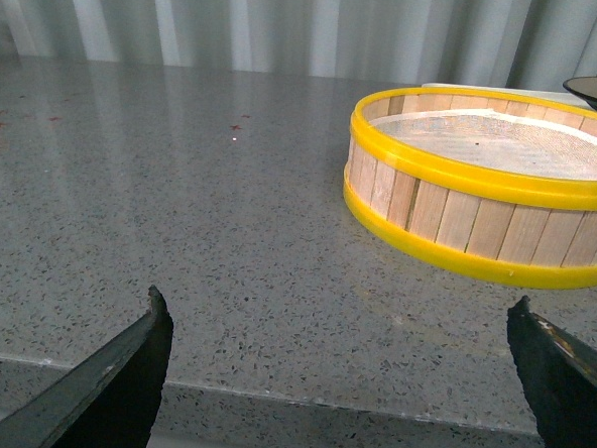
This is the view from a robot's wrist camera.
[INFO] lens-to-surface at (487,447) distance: 6 in
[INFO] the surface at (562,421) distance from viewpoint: 3 in
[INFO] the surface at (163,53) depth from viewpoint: 30 in
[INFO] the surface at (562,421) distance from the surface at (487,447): 4 in
